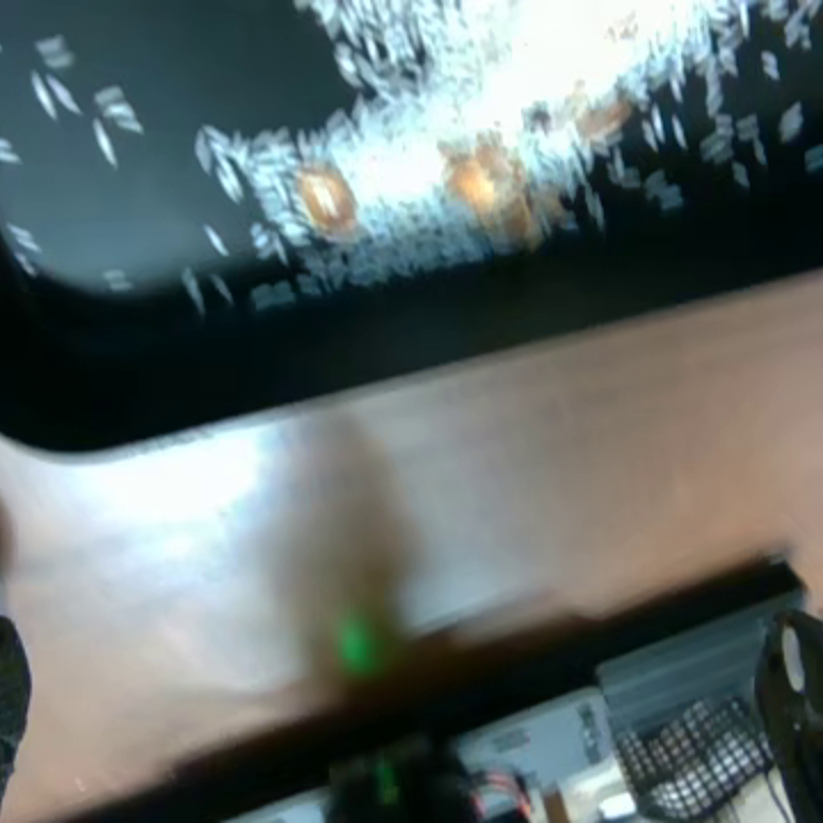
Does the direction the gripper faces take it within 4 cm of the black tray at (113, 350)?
no
